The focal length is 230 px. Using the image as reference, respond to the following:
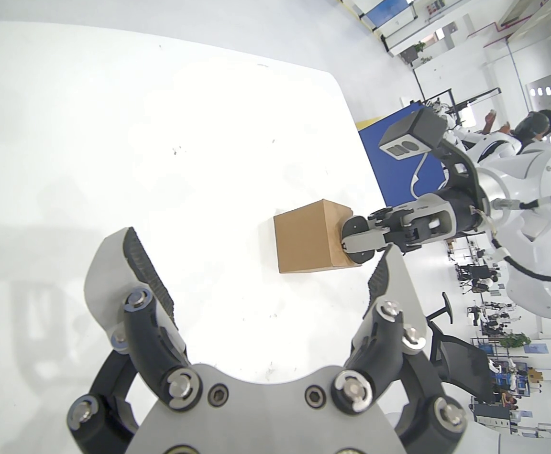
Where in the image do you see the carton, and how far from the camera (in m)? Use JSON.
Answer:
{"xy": [308, 239], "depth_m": 0.287}

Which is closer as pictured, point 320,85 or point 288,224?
point 288,224

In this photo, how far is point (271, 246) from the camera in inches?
12.15

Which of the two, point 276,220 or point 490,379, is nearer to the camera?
point 276,220

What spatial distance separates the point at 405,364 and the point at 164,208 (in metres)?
0.212

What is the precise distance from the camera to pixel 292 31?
2.323m

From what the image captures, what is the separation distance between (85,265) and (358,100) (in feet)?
13.237

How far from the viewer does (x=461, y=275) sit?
547.1cm

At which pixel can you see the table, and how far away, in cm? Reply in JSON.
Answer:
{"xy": [111, 122], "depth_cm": 19.3}

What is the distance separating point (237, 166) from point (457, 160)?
25.5cm

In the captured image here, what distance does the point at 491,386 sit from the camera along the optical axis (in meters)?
1.221

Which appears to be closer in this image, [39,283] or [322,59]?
[39,283]

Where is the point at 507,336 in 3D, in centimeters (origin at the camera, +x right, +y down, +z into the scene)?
(548.7, 255.9, 507.0)

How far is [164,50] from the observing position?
25.2 cm

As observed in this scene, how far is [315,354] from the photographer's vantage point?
0.323m

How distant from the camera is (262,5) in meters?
2.015

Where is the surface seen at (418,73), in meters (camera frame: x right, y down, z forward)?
(3.613, -3.883, 5.800)

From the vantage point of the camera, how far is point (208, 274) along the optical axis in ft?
0.753

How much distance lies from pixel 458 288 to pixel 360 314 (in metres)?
6.941
